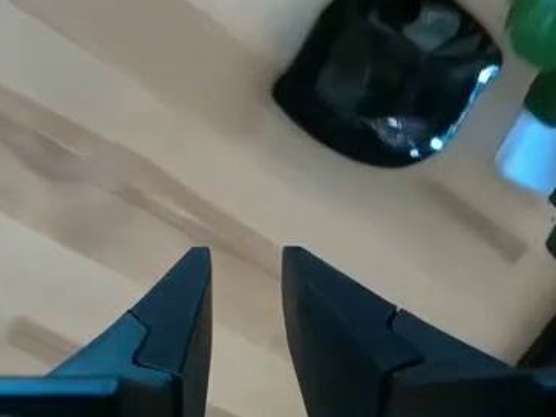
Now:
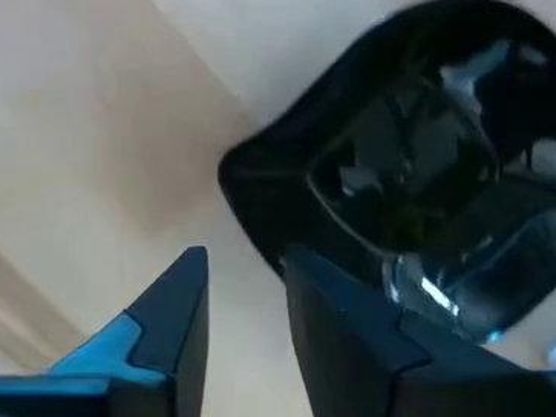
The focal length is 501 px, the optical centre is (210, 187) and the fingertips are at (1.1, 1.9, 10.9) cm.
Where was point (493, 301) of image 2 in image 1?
[419, 117]
